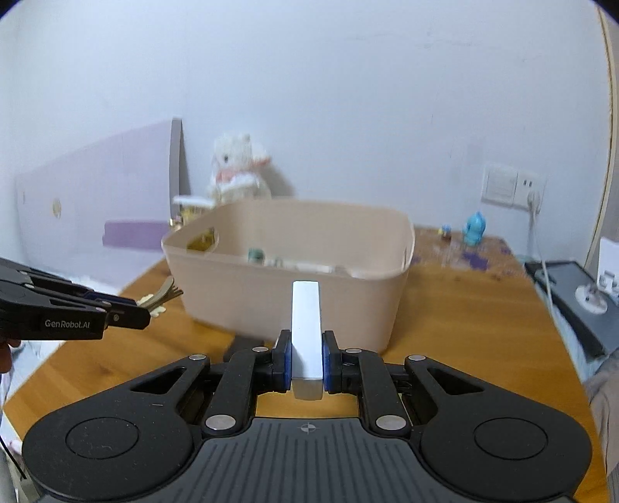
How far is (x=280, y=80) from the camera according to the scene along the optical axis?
0.586 m

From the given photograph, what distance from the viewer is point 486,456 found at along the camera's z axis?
1.61 inches

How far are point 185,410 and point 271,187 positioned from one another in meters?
0.725

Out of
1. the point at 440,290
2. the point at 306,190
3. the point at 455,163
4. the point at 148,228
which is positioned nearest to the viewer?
the point at 440,290

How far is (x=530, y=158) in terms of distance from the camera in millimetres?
507

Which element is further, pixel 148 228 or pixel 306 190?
pixel 148 228

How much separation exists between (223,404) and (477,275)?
52.7 centimetres

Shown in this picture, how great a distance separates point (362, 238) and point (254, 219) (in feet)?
0.610

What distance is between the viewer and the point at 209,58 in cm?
58.3

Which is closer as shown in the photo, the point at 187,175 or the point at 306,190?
the point at 306,190

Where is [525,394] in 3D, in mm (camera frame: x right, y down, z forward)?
(251, 142, 245)

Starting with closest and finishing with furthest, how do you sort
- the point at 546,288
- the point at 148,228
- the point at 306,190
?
the point at 546,288 < the point at 306,190 < the point at 148,228

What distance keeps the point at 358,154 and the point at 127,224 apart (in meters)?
0.739

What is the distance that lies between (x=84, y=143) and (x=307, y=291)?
1.247m

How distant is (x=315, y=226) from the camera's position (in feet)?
1.520

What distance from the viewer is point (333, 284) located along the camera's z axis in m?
0.259

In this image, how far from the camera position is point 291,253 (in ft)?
1.635

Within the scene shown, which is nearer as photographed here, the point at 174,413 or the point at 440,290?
the point at 174,413

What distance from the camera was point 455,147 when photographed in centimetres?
56.1

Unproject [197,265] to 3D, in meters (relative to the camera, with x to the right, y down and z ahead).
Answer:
(-0.125, -0.008, 0.303)

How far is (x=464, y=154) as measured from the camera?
56.3cm

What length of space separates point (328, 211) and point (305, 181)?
295 mm

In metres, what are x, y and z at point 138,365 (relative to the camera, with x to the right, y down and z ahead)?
(-0.220, 0.119, 0.311)
